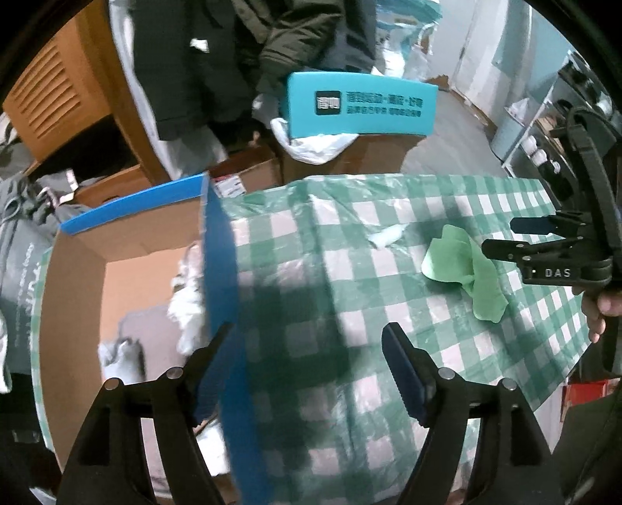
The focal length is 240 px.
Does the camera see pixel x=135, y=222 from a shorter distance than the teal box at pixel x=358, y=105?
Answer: Yes.
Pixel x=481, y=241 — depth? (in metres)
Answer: About 0.296 m.
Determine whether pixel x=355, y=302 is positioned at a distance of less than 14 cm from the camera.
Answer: No.
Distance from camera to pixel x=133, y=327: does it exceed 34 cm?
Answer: No.
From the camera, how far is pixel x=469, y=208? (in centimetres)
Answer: About 31.0 cm.
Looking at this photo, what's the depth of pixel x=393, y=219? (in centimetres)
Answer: About 29.3 cm.
